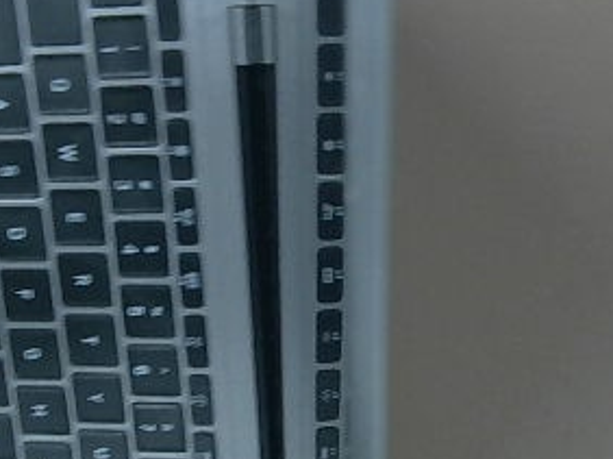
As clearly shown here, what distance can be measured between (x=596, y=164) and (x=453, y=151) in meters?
0.042

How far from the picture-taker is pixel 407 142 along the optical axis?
305mm

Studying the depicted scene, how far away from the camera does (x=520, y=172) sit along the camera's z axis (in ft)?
1.007

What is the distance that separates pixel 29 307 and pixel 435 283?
4.90 inches

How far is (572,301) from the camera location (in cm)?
31.6

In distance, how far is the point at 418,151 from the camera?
0.306 meters

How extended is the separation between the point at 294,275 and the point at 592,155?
9.5 centimetres

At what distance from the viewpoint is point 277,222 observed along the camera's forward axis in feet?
0.963

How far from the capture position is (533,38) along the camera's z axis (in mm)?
297

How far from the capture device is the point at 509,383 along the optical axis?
1.063 feet

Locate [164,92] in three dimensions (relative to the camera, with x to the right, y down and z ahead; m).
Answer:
(-0.039, -0.038, 0.281)

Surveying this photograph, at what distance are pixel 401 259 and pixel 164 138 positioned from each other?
0.083m

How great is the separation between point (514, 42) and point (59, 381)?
167 mm

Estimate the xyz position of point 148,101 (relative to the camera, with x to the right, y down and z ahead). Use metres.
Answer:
(-0.044, -0.035, 0.281)

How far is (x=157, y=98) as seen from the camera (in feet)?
0.923

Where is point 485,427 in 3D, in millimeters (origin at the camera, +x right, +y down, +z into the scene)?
(58, 65, 328)

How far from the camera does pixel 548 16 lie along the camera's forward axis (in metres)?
0.295

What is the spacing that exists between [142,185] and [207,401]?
0.069 m
